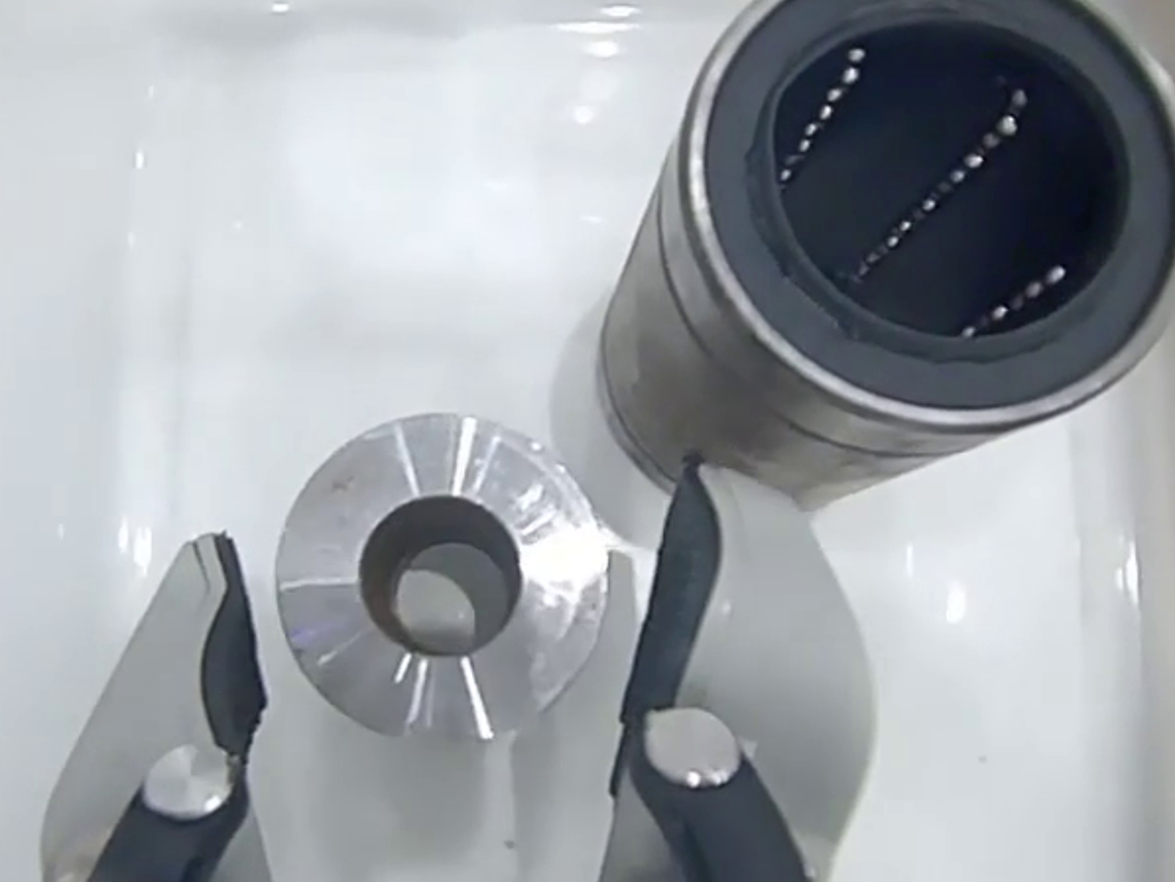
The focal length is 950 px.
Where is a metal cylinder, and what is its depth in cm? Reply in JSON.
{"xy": [922, 199], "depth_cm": 11.3}
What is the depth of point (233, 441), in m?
0.162
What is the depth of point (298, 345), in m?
0.163
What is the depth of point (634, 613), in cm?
15.7
